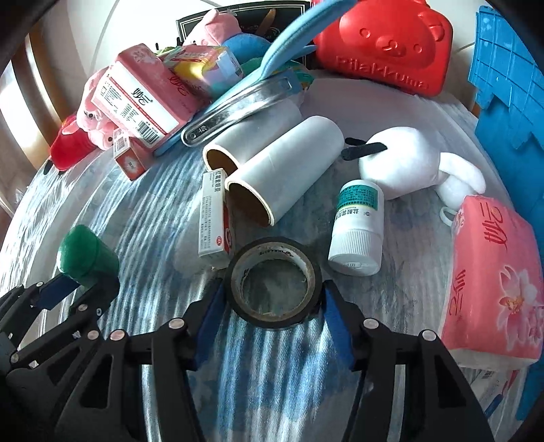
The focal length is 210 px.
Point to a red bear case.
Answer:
(384, 41)

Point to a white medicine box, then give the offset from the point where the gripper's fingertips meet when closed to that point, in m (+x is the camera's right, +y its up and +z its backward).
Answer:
(214, 218), offset (-0.039, 0.045, -0.004)

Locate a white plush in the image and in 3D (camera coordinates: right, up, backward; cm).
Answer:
(408, 160), at (9.3, 4.8, -11.4)

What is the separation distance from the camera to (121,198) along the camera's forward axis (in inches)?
7.42

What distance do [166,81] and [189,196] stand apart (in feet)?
0.423

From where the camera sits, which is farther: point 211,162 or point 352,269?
point 211,162

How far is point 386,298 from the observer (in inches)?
4.74

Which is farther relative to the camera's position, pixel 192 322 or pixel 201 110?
pixel 201 110

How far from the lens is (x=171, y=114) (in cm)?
16.9

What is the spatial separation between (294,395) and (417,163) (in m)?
0.168

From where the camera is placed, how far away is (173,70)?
0.513ft

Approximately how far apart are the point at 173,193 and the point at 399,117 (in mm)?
327

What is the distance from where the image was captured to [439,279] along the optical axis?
0.121 meters

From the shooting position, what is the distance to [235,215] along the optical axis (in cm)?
16.1

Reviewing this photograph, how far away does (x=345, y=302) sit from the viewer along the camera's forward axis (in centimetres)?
9.3

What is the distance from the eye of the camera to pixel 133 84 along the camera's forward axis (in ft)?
0.434

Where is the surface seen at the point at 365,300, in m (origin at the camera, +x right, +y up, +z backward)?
(0.061, -0.045, -0.122)

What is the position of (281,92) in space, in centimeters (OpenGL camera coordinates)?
(0.6, 9.7, -12.3)

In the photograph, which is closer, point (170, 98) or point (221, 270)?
point (221, 270)

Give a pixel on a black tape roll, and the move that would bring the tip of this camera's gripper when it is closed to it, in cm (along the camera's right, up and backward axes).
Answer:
(272, 323), offset (-0.1, -1.1, 2.9)

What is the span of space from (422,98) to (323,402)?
1.759 feet

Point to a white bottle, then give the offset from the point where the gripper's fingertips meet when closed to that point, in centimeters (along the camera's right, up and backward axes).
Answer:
(357, 224), offset (5.0, 4.0, 1.2)
